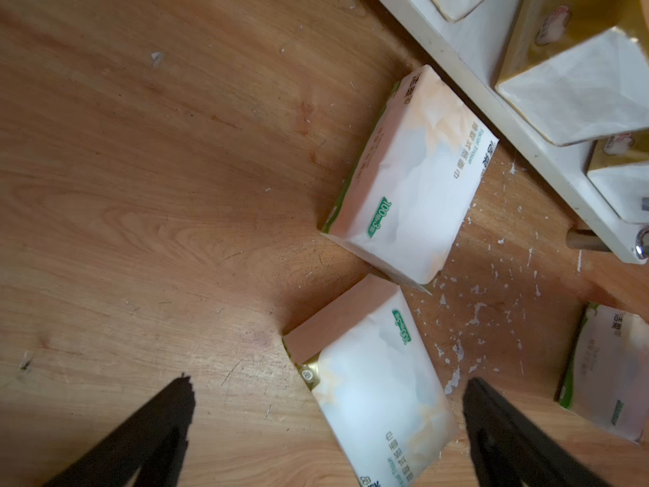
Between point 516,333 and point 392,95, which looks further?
point 516,333

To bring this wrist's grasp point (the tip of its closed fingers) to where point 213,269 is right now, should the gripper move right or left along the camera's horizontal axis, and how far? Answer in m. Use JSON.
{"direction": "left", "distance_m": 0.080}

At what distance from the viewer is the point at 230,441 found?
8.36 inches

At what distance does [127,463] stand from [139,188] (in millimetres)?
156

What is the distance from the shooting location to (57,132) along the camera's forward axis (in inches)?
6.31

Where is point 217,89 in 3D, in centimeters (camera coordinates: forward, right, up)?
(19.0, -7.5, 10.2)

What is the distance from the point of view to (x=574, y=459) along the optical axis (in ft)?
0.207

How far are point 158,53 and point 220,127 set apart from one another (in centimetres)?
5.5

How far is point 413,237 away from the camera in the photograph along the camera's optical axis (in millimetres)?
193

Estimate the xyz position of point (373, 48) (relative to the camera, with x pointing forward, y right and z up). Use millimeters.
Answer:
(231, 42, 158)

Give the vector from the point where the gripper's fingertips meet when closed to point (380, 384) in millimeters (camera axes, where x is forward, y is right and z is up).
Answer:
(95, 39, -43)

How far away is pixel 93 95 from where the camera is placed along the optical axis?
16.5 cm

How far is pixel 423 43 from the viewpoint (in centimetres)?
18.8

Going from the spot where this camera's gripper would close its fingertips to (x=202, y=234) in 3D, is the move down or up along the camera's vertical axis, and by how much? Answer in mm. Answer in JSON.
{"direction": "up", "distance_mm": 54}

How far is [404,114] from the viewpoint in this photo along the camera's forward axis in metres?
0.189

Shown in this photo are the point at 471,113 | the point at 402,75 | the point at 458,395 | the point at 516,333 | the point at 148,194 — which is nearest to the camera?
the point at 148,194

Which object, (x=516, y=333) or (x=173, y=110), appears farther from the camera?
(x=516, y=333)

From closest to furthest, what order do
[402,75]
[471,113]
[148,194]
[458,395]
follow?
1. [148,194]
2. [471,113]
3. [402,75]
4. [458,395]

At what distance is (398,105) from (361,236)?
0.325ft

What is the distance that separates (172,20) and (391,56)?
0.566 ft

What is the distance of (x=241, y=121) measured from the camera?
0.197 m

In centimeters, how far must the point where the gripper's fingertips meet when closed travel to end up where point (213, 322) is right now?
13.2

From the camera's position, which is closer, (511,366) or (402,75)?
(402,75)

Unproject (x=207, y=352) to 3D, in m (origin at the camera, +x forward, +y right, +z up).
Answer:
(0.201, -0.085, -0.074)

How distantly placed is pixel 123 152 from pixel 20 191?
0.056 metres

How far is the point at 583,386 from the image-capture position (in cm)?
34.4

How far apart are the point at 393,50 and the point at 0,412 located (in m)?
0.365
